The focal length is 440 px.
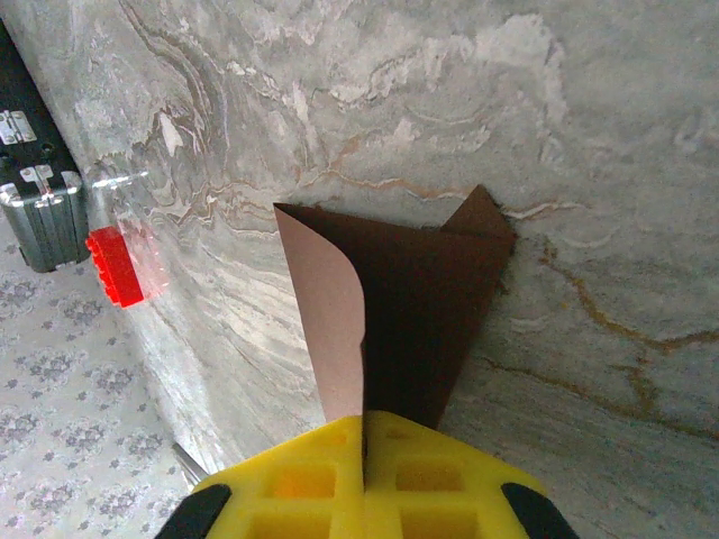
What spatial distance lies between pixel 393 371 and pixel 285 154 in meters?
0.068

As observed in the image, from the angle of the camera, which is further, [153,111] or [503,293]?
[153,111]

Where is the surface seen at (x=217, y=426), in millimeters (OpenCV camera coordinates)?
(-115, 125, 351)

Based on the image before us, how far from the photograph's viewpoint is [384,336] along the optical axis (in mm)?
115

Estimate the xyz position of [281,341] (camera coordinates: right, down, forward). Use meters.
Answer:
(-0.033, 0.030, 0.182)

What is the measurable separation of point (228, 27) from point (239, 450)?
0.946 ft

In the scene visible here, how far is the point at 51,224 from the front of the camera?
43.0 centimetres

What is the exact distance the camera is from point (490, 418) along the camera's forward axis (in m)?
0.102

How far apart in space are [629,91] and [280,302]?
5.25 inches

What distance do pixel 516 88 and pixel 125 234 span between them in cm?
35.2

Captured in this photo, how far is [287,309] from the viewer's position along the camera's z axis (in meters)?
0.165

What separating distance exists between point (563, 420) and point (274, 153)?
0.102m

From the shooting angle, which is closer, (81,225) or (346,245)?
(346,245)

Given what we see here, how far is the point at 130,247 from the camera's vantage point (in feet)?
1.143

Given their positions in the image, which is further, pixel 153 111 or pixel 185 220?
pixel 185 220

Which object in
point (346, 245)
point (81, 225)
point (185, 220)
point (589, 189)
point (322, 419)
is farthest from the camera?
point (81, 225)

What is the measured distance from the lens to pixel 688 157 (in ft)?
0.181

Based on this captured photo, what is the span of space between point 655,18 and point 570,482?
84 millimetres

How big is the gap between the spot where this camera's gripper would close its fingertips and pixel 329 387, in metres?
0.064

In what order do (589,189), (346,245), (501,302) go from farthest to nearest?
(346,245)
(501,302)
(589,189)

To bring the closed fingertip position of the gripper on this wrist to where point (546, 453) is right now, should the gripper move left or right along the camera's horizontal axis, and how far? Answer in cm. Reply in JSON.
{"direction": "right", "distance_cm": 3.8}

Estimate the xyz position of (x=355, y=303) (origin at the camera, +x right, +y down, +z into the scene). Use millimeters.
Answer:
(-2, 9, 120)

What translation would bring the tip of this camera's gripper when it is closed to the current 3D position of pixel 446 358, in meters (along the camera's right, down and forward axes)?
(0.019, -0.014, 0.010)

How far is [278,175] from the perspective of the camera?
134 mm

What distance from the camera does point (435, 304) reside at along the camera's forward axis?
0.324ft

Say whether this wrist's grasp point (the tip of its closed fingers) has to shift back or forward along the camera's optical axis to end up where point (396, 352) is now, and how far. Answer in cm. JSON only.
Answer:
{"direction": "forward", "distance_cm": 2.0}

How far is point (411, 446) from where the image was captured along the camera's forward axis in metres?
0.075
